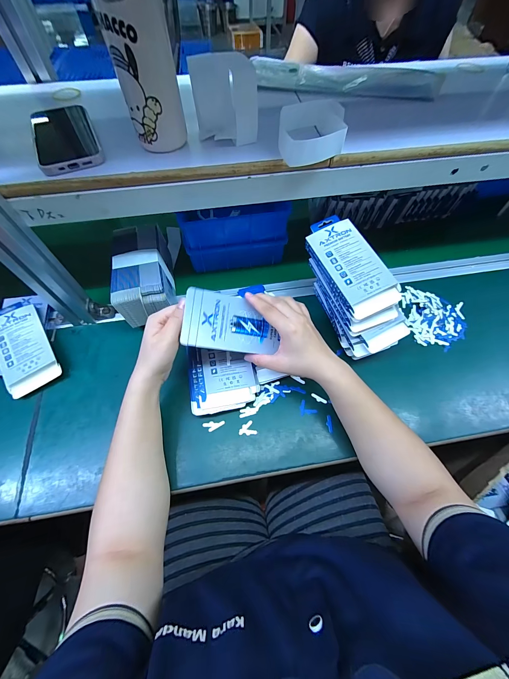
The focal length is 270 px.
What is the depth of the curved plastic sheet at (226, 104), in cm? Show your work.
Edge pixels: (237, 52), (237, 146)
Actual size ≈ 11.5 cm
Size in the image = 146 - 52 = 94 px
Depth = focal length · actual size / size in the image = 270 · 11.5 / 94 = 33.0 cm
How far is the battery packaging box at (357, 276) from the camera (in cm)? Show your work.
Edge pixels: (319, 227), (383, 310)
Actual size ≈ 16.2 cm
Size in the image = √((383 - 319)² + (310 - 227)²) = 105 px
Depth = focal length · actual size / size in the image = 270 · 16.2 / 105 = 41.7 cm
